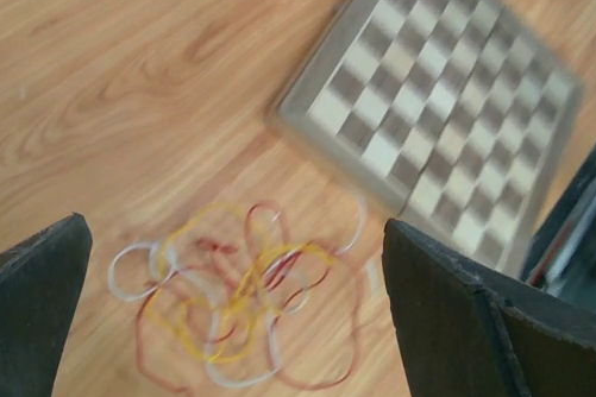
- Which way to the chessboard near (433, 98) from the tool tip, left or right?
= right
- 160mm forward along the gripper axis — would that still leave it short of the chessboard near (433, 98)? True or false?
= True
